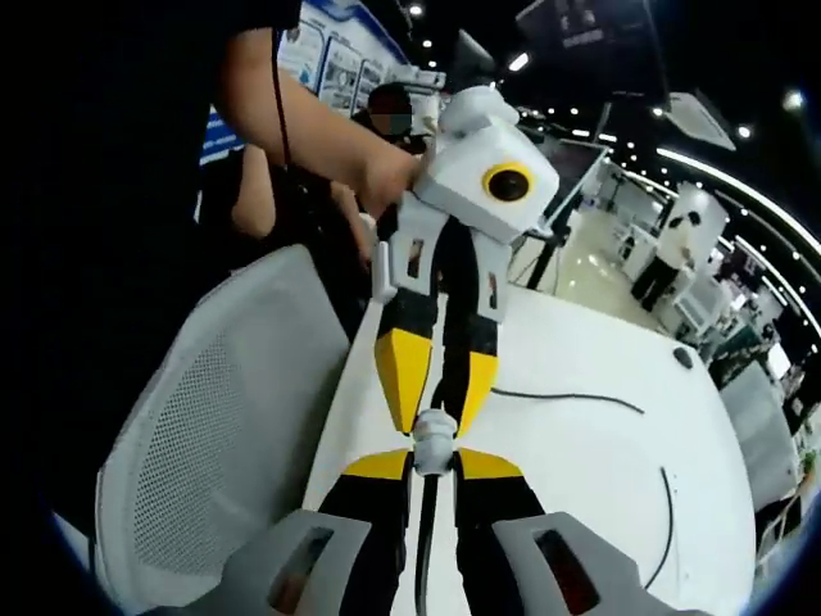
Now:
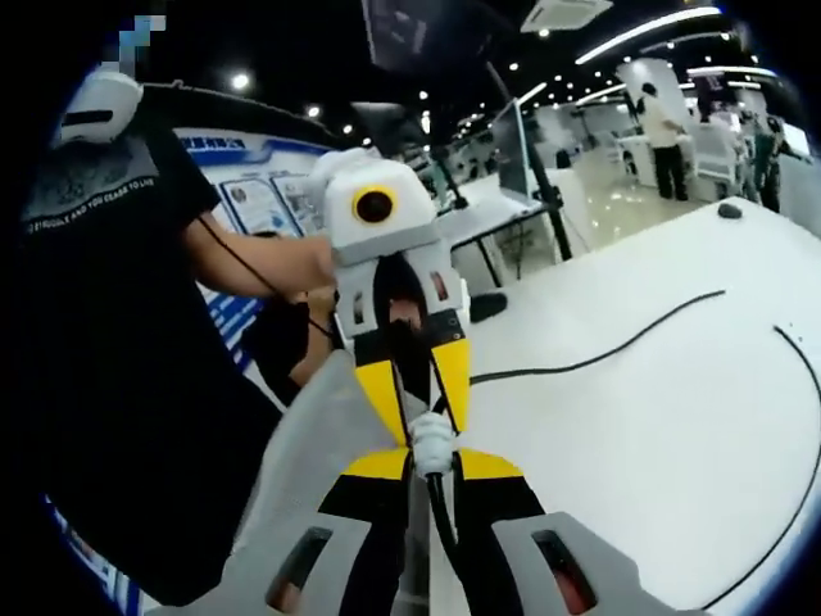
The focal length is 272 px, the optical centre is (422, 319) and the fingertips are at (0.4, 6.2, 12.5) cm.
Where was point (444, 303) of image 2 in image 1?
[492, 311]
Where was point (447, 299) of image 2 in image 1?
[494, 309]
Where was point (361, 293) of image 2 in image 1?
[421, 241]
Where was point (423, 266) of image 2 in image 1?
[486, 260]
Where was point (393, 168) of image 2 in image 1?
[546, 167]
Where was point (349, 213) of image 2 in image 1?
[483, 170]
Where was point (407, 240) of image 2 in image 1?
[490, 227]
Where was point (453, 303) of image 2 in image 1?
[498, 316]
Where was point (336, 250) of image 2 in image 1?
[427, 181]
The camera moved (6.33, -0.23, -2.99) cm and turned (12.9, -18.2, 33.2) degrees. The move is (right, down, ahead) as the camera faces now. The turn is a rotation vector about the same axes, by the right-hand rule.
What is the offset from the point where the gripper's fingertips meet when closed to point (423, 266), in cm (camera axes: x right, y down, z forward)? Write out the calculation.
Match in image 1: (486, 260)
Lens distortion: small
Corrected for the turn = (486, 260) rotated by (-12.9, 18.2, -33.2) degrees = (548, 263)
Parallax in x = 548 − 423 = 125 px
Pixels from centre = 548 − 422 = 126 px
Depth = (focal length × move right − pixels from centre × move ahead) / parallax = (272 × 6.33 − 126 × (-2.99)) / 125 = (1721.76 − (-376.74)) / 125 = 2098.5 / 125 = 16.8 cm
Right of the camera = (x − centre x) × depth / focal length = (423 − 422) × 16.8 / 272 = 0.1 cm
Down from the camera = (y − centre y) × depth / focal length = (266 − 319) × 16.8 / 272 = -3.3 cm
From the fingertips = (right, down, depth) − fingertips = (0.1, -3.3, 16.8) − (0.4, 6.2, 12.5) = (-0.3, -9.5, 4.3) cm
Between the fingers? no
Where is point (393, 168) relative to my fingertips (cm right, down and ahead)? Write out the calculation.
Match in image 1: (546, 167)
Lens distortion: large, but it has little effect on this depth
Corrected for the turn = (546, 167) rotated by (-12.9, 18.2, -33.2) degrees = (542, 155)
Parallax in x = 542 − 393 = 149 px
Pixels from centre = 542 − 422 = 120 px
Depth = (focal length × move right − pixels from centre × move ahead) / parallax = (272 × 6.33 − 120 × (-2.99)) / 149 = (1721.76 − (-358.8)) / 149 = 2080.56 / 149 = 14.0 cm
Right of the camera ≈ -1.7 cm
Down from the camera ≈ -8.8 cm
From the fingertips = (right, down, depth) − fingertips = (-1.7, -8.8, 14.0) − (0.4, 6.2, 12.5) = (-2.1, -15.0, 1.5) cm
Between the fingers? no
